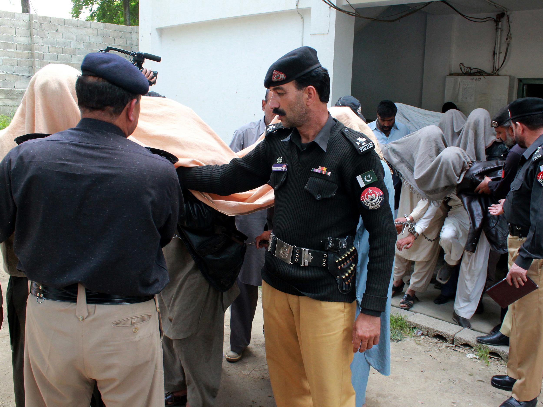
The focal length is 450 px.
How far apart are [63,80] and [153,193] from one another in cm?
91

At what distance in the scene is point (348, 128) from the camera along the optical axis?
213 centimetres

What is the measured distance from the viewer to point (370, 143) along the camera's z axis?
1.98m

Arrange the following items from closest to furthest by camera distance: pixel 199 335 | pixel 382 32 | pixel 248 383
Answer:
pixel 199 335
pixel 248 383
pixel 382 32

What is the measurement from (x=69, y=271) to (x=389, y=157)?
3.40 metres

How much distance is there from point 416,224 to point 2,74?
1028cm

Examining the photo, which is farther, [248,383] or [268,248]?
[248,383]

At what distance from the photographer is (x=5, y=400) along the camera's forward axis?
2.83 metres

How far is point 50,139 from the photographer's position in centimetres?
157

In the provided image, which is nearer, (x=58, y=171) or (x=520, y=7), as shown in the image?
(x=58, y=171)

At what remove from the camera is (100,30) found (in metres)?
11.2

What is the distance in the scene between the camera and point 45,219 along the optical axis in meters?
1.51

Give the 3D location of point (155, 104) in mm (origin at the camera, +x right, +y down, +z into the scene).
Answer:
(-624, -533, 2438)

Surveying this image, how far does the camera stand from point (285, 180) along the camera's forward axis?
2102mm

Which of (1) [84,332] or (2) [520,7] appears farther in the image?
(2) [520,7]

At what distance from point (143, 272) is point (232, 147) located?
223 cm

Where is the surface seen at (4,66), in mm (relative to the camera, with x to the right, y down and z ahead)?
(-6114, -3151, 10406)

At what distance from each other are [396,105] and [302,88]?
3875 mm

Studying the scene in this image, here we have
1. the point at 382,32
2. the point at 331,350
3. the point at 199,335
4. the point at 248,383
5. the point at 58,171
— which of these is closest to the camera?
the point at 58,171

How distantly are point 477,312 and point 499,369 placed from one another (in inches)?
32.2

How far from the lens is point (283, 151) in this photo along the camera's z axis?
7.02 ft

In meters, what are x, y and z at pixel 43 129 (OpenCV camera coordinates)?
(-1.04, -0.34, 2.08)

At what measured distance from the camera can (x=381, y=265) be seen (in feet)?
6.45
